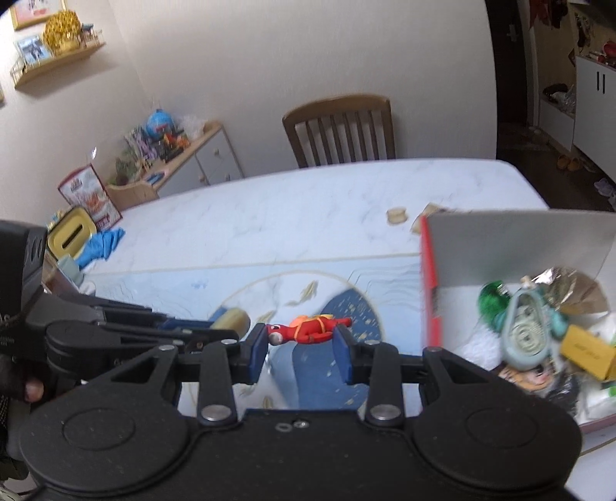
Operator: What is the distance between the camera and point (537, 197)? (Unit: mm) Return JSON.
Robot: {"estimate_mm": 379}
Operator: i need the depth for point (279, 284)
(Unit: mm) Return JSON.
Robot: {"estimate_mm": 409}
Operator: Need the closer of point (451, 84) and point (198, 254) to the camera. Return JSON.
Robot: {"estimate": "point (198, 254)"}
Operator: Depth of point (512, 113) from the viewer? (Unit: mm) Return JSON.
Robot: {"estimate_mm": 2014}
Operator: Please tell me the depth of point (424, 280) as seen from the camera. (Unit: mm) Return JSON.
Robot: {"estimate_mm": 265}
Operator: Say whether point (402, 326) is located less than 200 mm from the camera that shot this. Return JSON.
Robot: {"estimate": false}
